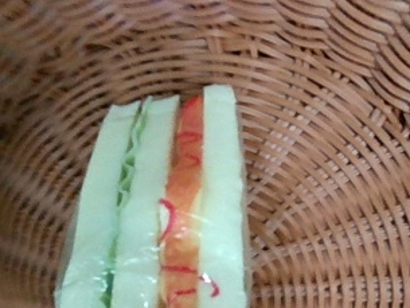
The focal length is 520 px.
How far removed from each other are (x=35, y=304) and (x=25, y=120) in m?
0.082

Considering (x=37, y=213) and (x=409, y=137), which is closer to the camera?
(x=409, y=137)

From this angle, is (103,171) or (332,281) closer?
(103,171)

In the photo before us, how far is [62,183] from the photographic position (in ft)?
0.741

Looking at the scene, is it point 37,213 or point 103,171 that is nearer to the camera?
point 103,171

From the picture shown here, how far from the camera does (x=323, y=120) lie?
211 mm

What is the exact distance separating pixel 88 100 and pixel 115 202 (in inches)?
3.64

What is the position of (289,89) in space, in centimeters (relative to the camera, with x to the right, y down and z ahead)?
(3.3, -2.5, 21.0)

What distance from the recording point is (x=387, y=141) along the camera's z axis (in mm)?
204

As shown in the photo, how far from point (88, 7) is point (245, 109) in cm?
7.0

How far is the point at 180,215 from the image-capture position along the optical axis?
13.4cm

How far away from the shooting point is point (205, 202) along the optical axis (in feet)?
0.454

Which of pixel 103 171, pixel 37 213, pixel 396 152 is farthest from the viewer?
pixel 37 213

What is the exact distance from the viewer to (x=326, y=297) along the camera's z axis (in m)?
0.213

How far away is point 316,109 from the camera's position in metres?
0.210

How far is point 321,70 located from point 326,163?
0.118 ft

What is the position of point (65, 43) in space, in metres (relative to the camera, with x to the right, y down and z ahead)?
(-0.056, -0.043, 0.217)

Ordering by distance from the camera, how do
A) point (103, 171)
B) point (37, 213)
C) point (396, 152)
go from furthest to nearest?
point (37, 213)
point (396, 152)
point (103, 171)

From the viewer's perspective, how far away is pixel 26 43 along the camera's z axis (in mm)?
209

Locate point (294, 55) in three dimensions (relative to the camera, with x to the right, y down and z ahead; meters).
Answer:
(0.035, -0.038, 0.209)

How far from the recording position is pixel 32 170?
22.7 centimetres

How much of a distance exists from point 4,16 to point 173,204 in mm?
107

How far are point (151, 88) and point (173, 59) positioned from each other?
1.5cm
